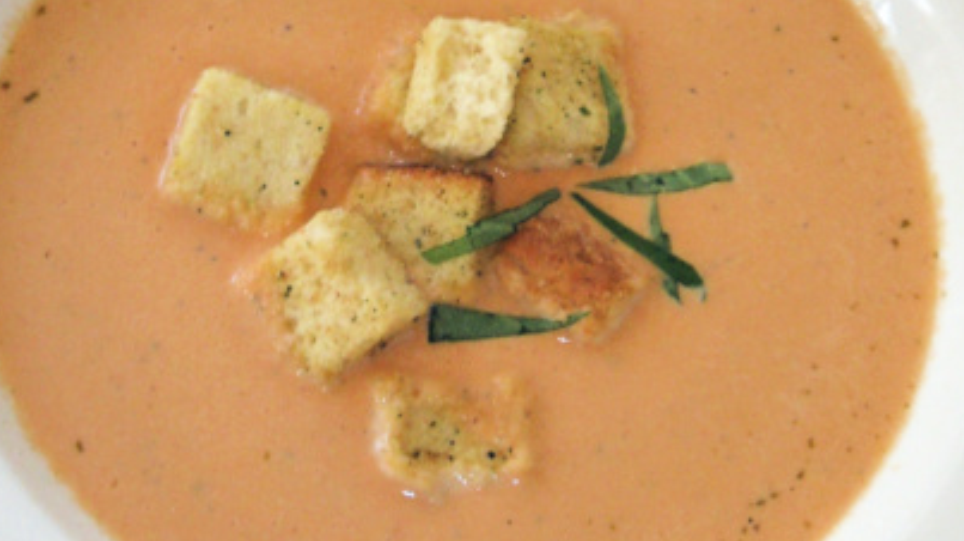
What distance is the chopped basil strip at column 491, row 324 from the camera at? about 0.501 m
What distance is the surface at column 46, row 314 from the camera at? about 0.501 m
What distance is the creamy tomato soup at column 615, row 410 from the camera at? about 0.503 m
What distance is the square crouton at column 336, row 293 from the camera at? about 0.495 m
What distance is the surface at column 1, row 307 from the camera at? about 0.501 m
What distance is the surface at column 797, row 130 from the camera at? about 0.527 m
